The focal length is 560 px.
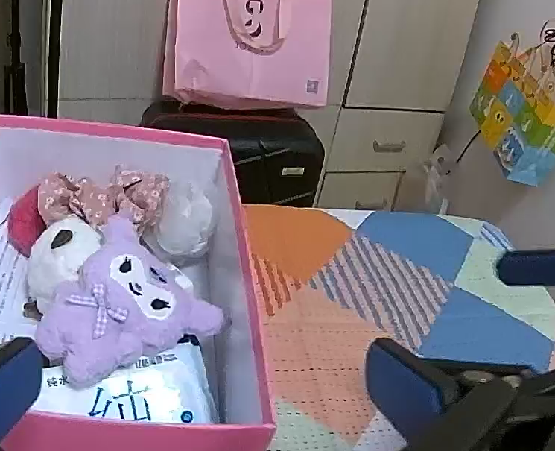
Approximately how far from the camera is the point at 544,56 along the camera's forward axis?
3.470 ft

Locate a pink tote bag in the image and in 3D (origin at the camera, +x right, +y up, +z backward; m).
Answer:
(248, 42), at (-0.050, 0.347, -1.021)

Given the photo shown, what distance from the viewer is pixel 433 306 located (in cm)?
51.0

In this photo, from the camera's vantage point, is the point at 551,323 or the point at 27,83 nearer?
the point at 551,323

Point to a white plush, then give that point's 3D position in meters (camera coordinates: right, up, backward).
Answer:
(62,255), at (-0.144, -0.020, -0.354)

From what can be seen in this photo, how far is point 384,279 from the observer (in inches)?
20.92

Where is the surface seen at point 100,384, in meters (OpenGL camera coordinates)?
(-0.104, -0.096, -0.312)

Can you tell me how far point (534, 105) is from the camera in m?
1.038

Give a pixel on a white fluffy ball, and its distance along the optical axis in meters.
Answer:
[188,218], 0.422 meters

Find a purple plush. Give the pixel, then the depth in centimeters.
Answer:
(118, 314), 31.1 centimeters

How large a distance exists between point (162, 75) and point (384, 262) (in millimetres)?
749

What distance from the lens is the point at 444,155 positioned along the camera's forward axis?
1487mm

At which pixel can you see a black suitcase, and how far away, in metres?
(267, 150), 1.050 metres

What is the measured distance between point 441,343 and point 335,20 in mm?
916

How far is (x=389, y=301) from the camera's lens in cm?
50.5

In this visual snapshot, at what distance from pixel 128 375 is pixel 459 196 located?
4.263ft

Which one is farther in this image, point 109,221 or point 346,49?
point 346,49

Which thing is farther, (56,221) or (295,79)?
(295,79)

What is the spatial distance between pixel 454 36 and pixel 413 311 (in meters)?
1.061

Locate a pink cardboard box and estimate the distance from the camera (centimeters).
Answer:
(73, 449), 22.2 centimeters

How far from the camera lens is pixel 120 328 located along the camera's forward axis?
0.311 meters

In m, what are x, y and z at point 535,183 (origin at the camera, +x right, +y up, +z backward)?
(0.568, 0.089, -1.124)

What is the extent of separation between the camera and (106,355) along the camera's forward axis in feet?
0.976
